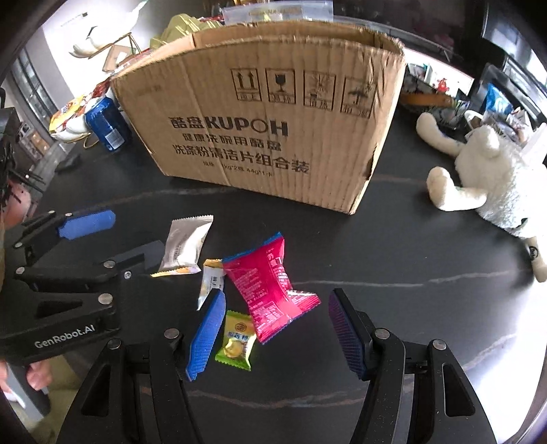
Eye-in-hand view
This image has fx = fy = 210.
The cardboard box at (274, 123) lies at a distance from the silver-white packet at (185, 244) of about 12.3 centimetres.
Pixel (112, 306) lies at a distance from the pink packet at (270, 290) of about 10.7 centimetres.
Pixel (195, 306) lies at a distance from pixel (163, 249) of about 7.2 centimetres.
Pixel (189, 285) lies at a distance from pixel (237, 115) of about 15.2 centimetres.
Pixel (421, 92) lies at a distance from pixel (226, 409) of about 47.9 centimetres.
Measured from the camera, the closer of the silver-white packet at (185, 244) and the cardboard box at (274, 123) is the cardboard box.
